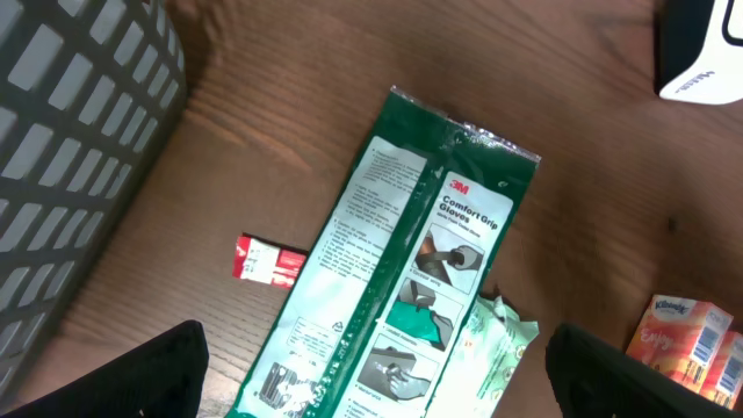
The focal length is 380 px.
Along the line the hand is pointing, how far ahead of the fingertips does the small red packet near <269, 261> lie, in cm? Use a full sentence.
The forward distance from the fingertips along the gripper's axis to the small red packet near <269, 261> is 18.3 cm.

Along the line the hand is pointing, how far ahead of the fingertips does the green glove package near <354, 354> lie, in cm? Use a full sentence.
The forward distance from the fingertips along the gripper's axis to the green glove package near <354, 354> is 13.6 cm.

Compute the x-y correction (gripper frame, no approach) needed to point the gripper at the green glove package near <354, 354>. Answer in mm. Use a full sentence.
To line the gripper up with the green glove package near <354, 354> in its own frame, it should move 14 mm left and 151 mm down.

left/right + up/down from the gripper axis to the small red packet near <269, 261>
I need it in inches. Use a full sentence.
To line the gripper up with the small red packet near <269, 261> in its own frame, it should move 3.3 in left and 3.9 in down.

